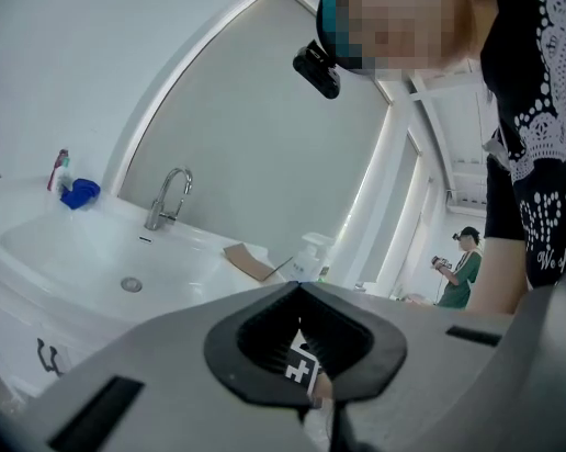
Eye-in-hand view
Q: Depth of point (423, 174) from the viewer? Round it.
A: 177 cm
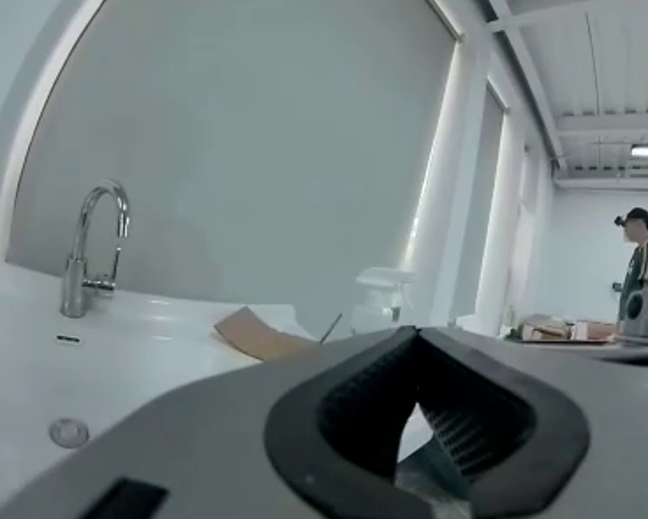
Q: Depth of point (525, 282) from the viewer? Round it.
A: 234 cm
